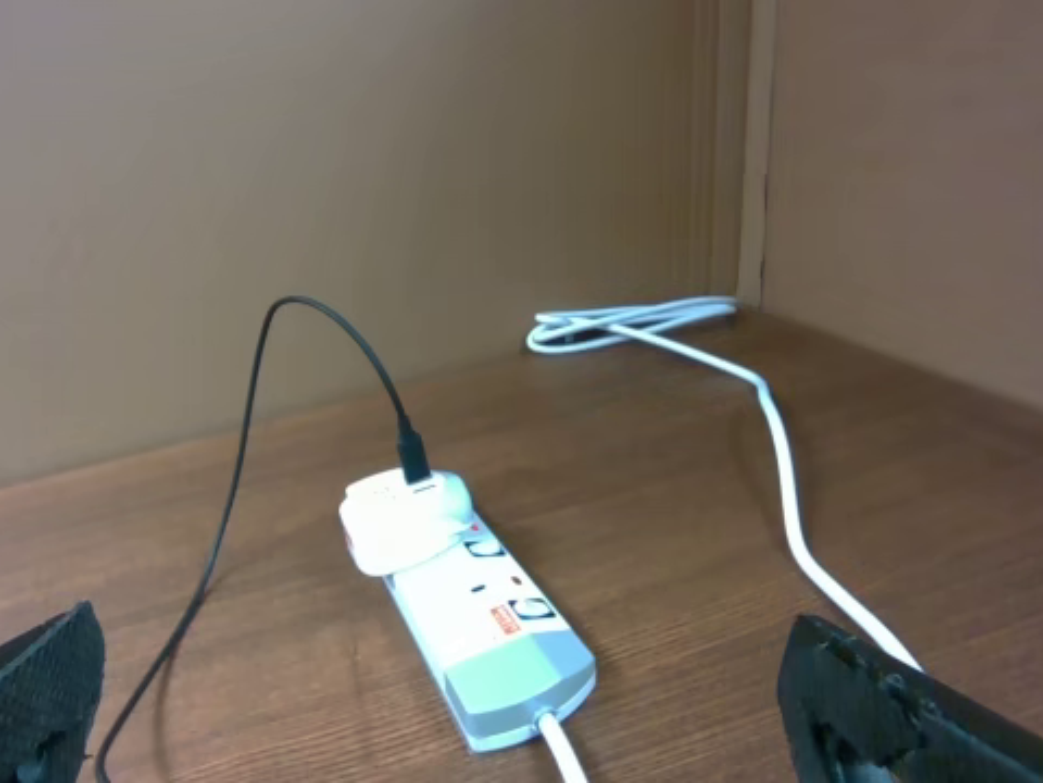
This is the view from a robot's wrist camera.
The span of the white plug seen at x=407, y=520 from edge to edge is 7 centimeters.
The estimated depth of the white plug seen at x=407, y=520 from the camera is 37 centimeters.
